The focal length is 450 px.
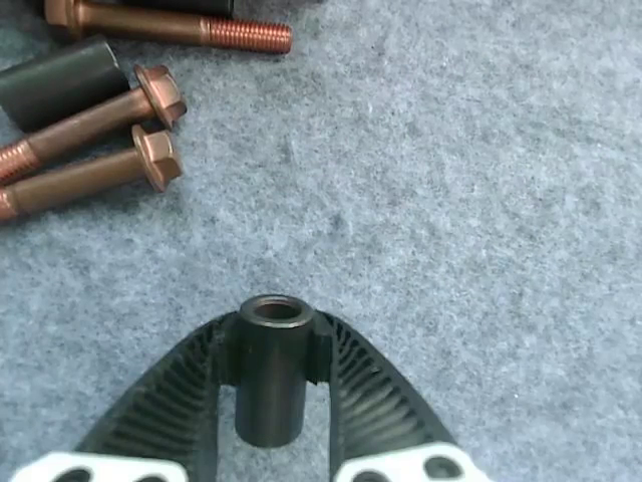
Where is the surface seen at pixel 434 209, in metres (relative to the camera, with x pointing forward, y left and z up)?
(0.152, -0.040, 0.008)

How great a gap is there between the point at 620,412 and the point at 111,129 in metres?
0.18

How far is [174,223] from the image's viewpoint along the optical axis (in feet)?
0.46

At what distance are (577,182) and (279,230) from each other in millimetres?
107

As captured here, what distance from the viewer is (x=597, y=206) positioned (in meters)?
0.16

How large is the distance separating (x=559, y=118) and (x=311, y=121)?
0.09 meters

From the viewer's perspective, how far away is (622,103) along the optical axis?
0.17 meters

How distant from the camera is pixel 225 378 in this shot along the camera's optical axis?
0.351 ft

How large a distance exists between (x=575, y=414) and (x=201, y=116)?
152mm

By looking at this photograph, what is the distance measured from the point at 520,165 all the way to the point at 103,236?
0.14m

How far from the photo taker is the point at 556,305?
0.498 feet

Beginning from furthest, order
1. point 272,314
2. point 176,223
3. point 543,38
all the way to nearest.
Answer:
point 543,38
point 176,223
point 272,314

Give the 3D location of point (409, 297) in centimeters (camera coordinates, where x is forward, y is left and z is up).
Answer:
(14.6, -3.0, -2.1)

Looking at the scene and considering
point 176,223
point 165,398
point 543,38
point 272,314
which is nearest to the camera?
point 165,398

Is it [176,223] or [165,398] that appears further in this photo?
[176,223]

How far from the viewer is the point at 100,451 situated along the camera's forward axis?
0.08 metres

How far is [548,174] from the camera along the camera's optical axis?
16.1 centimetres

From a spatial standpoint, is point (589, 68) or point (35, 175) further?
point (589, 68)

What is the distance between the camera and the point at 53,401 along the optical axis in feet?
0.41

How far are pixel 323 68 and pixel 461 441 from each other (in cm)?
12.8

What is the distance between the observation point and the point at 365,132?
154 millimetres

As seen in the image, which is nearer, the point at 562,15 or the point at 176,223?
the point at 176,223

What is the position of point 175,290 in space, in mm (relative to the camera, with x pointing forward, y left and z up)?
(136, 42, -17)
